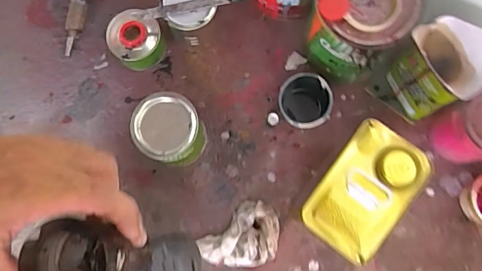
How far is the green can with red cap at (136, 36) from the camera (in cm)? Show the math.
Edge pixels: (135, 9), (135, 70)
Actual span ~ 11.9 cm
Span in the image = 70 - 9 = 61 px
Focal length ~ 440 px
Distance = focal length * actual span / span in the image = 440 * 11.9 / 61 = 85.8 cm
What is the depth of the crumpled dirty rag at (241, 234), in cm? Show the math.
Edge pixels: (196, 240), (279, 240)
Actual span ~ 14.8 cm
Span in the image = 279 - 196 = 83 px
Distance = focal length * actual span / span in the image = 440 * 14.8 / 83 = 78.5 cm
